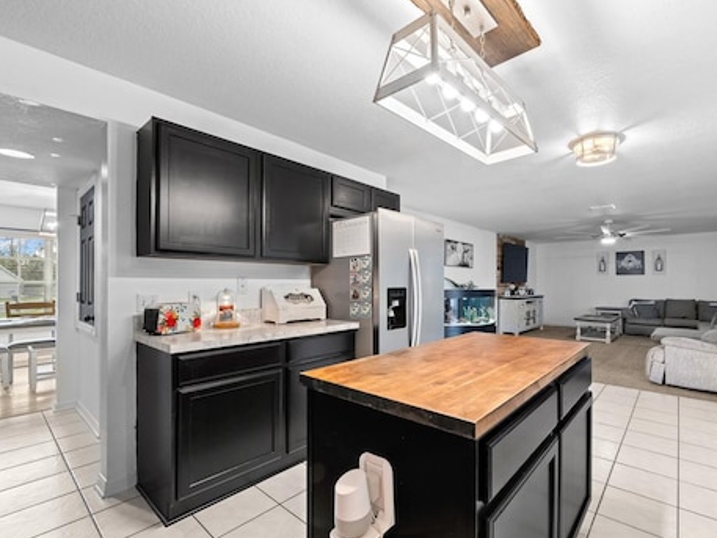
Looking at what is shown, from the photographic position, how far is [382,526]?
1010mm

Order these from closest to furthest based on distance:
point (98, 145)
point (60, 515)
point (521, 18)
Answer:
point (521, 18), point (60, 515), point (98, 145)

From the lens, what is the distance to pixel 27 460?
274 cm

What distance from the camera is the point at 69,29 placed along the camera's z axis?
190cm

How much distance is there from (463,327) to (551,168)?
10.2ft

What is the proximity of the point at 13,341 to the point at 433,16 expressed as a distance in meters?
6.39

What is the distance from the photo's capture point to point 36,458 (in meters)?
2.77

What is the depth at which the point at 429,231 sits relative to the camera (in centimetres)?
320

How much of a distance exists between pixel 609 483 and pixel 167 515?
8.30 feet

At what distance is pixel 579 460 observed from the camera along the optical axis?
1.57m

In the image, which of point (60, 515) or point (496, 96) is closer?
point (496, 96)

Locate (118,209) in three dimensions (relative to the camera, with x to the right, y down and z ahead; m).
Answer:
(-1.39, -0.35, 2.36)

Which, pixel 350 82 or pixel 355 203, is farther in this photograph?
pixel 355 203

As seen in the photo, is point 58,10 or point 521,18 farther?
point 58,10

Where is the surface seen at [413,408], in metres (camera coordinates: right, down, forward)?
(0.16, 0.37, 0.93)

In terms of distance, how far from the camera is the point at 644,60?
173 centimetres

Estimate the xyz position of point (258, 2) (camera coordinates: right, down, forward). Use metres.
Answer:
(-0.40, -1.11, 1.62)

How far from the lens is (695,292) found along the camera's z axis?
24.7 feet

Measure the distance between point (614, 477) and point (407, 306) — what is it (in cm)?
180

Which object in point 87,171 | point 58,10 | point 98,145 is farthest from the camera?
point 87,171

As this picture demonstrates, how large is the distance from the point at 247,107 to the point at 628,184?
4161 millimetres

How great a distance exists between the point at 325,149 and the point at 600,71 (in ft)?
6.99

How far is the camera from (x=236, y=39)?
1.87 meters
